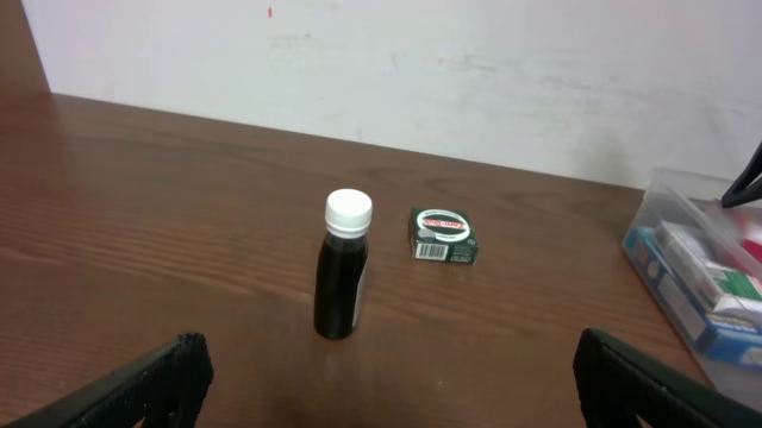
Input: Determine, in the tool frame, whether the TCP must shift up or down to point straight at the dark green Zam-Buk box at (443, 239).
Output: Down.
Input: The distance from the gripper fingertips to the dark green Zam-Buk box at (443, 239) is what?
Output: Roughly 29.2 cm.
